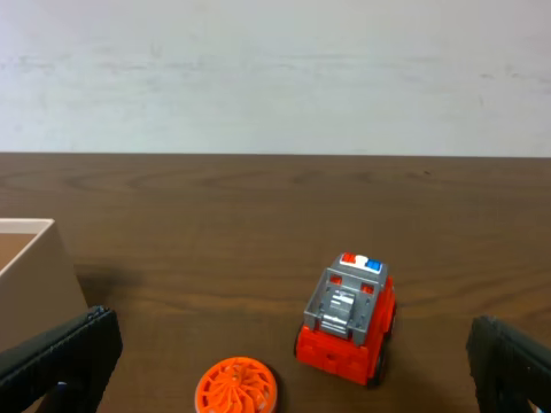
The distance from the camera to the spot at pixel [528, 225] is 425 mm.
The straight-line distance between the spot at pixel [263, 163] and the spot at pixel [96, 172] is 250 mm.
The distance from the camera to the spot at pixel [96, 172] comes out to 566 mm.
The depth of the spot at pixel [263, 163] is 585 mm.
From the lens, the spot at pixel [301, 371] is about 272 mm away.
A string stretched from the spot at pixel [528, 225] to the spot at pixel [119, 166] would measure 566 mm.
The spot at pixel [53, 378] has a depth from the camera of 73 mm.
